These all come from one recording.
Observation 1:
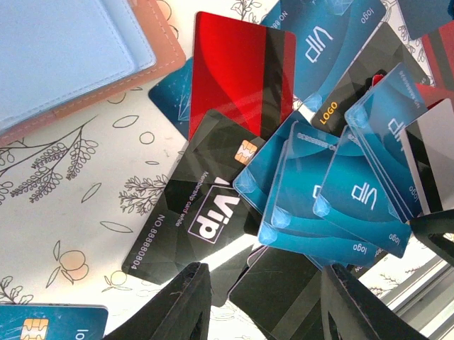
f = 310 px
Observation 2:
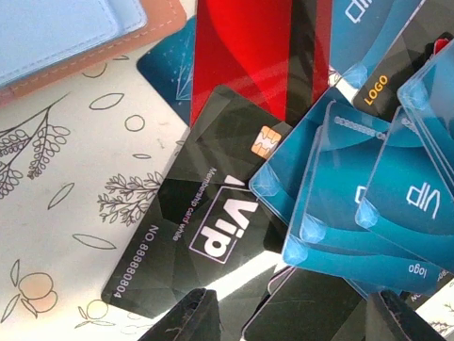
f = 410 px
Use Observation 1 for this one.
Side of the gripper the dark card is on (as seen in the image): right
